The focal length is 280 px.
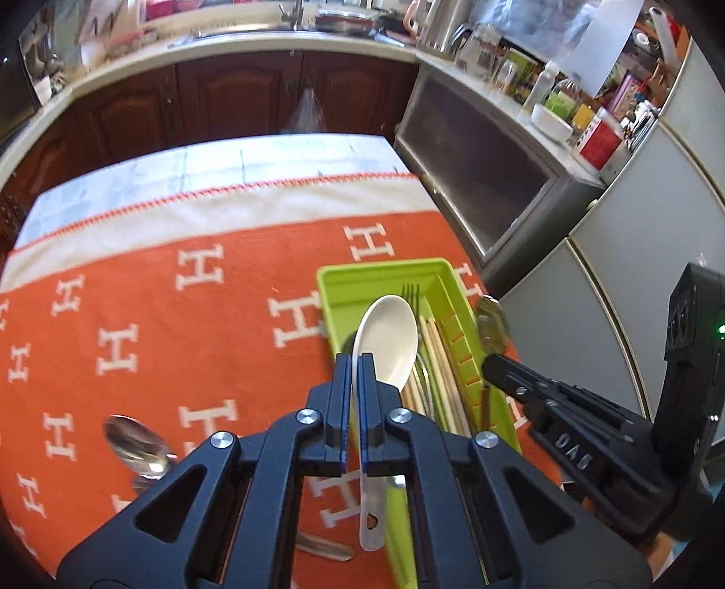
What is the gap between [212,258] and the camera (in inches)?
9.55

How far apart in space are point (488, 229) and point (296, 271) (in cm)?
55.7

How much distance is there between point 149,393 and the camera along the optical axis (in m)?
0.166

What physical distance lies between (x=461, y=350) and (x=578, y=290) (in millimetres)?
420

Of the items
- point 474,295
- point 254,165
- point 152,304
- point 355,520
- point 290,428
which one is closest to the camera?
point 290,428

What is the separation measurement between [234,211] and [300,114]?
2.107ft

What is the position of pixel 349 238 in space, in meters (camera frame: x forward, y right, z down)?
(0.291, -0.006, -0.050)

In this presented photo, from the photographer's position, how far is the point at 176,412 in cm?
16.5

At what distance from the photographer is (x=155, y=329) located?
0.636ft

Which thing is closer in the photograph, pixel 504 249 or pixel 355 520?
pixel 355 520

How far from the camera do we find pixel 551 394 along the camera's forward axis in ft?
0.382

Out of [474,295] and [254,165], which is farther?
[254,165]

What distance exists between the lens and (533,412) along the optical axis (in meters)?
0.118

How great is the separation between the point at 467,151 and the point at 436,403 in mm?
666

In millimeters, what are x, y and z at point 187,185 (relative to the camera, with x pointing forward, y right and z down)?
(289, -211, -127)

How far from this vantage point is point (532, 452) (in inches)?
7.92

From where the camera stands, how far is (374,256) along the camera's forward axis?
286 millimetres

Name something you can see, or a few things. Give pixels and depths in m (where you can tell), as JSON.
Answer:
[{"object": "table", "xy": [204, 158], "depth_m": 0.324}, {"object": "white spoon", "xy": [390, 335]}, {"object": "orange cloth", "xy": [135, 317], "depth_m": 0.193}]
